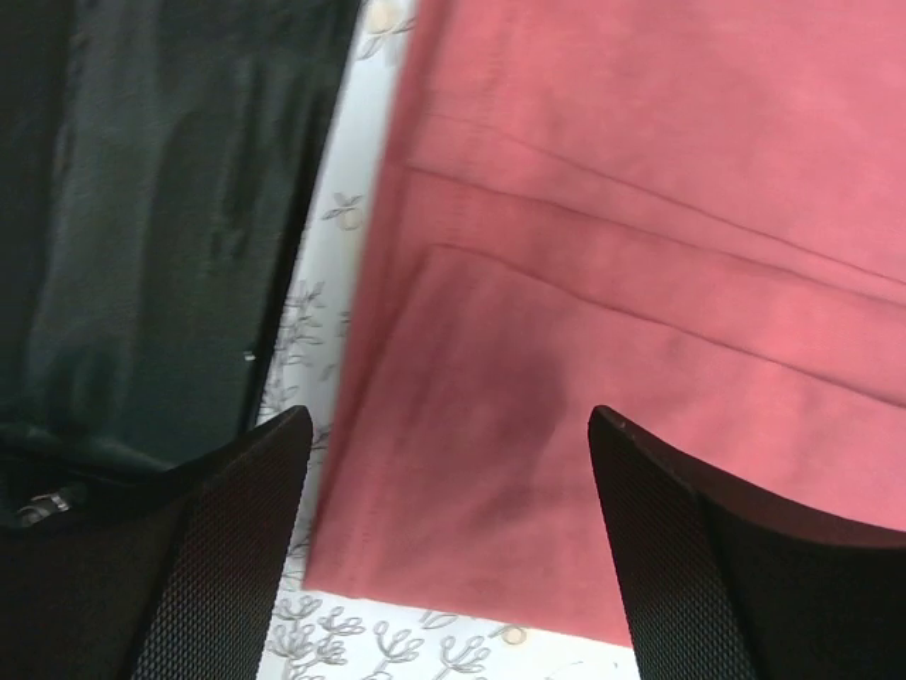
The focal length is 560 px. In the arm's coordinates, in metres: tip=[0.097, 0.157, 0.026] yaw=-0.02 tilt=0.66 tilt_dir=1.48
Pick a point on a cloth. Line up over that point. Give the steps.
Cloth: pixel (637, 156)
Where the gripper would land: (446, 399)
Offset right in the picture ≈ 0.053 m
Offset up in the picture ≈ 0.069 m
Picture right, in the arm's axes = (cos(yaw), sin(yaw)) = (cos(-0.02), sin(-0.02)) = (1.000, -0.020)
Picture up, in the arm's axes = (-sin(yaw), cos(yaw)) = (0.020, 1.000)
Move = offset right × picture right + offset up × picture up = 0.053 × (1.000, -0.020) + 0.069 × (0.020, 1.000) = (0.054, 0.068) m
New position = tip + move = (0.097, 0.157) + (0.054, 0.068) = (0.151, 0.225) m
Length of the move = √(0.054² + 0.068²) = 0.087 m
Lined up before the move (within 0.02 m)? 0.087 ≥ 0.02, so no
